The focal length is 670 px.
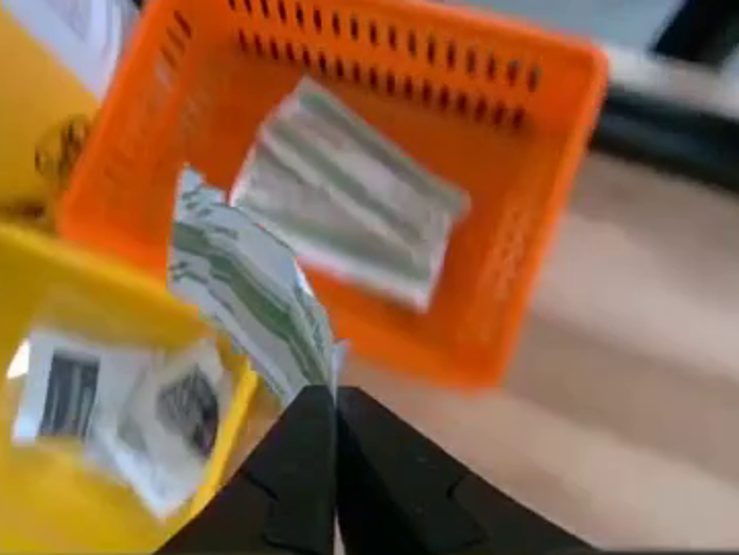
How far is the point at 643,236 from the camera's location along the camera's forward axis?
258 mm

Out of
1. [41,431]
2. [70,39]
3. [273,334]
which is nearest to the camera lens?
[273,334]

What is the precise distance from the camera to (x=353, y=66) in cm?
25.9

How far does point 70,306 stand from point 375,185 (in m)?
0.133

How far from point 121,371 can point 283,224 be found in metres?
0.086

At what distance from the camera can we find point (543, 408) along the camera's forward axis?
24.8 cm

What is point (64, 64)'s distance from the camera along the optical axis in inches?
7.60

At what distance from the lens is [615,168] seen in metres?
0.263

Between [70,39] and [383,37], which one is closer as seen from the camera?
[70,39]

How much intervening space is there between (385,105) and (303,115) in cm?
3.2

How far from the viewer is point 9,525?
23.0 cm

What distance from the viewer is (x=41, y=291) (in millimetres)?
262

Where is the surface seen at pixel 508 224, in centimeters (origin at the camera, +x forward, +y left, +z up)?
(24.8, -4.8, 1.9)

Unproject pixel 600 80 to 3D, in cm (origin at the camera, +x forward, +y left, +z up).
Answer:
(20.8, -6.7, 5.7)

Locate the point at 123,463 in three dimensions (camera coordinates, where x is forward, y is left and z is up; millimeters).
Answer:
(239, 93, -70)

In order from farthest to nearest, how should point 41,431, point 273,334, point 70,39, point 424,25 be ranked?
point 41,431 > point 424,25 > point 70,39 > point 273,334

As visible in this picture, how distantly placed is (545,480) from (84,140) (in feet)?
0.656

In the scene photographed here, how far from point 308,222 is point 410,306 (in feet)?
0.164

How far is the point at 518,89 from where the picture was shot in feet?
0.777

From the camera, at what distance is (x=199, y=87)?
263 millimetres

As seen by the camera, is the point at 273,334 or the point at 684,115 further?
the point at 684,115

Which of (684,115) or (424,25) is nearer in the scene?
(424,25)

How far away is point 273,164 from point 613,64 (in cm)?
13.4
